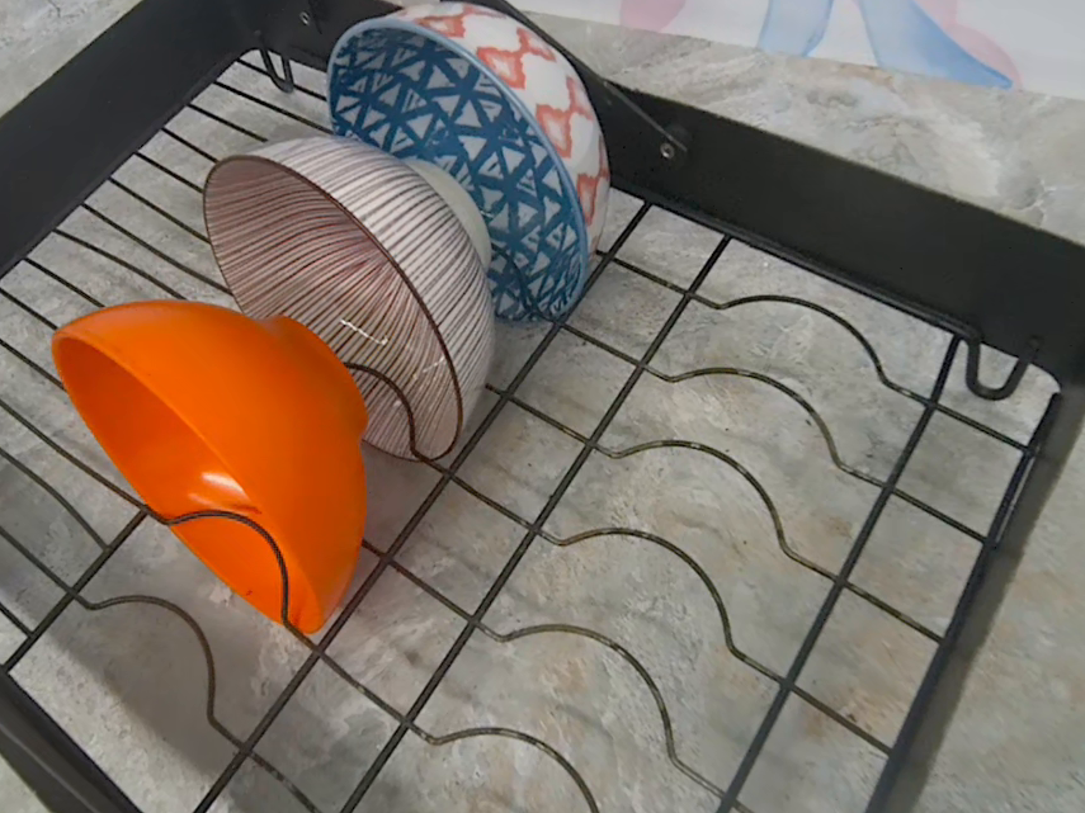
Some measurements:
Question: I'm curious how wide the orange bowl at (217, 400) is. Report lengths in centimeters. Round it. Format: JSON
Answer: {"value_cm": 9}

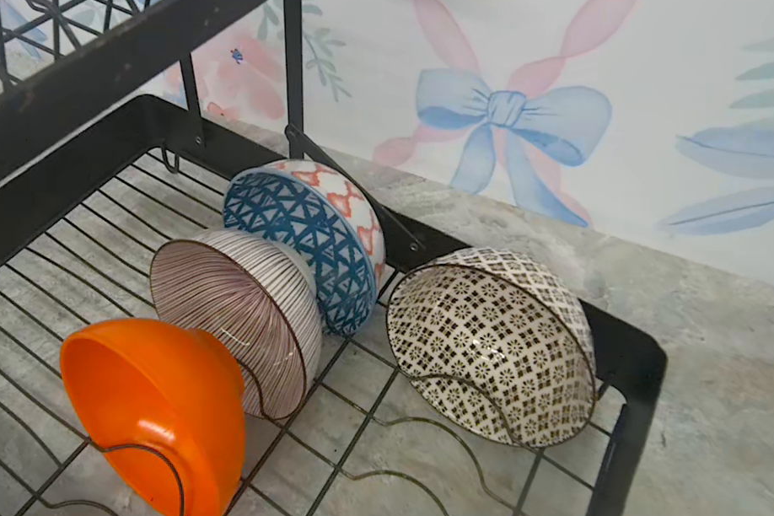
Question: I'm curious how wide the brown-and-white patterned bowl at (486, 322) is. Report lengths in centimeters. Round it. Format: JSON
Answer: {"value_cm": 11}

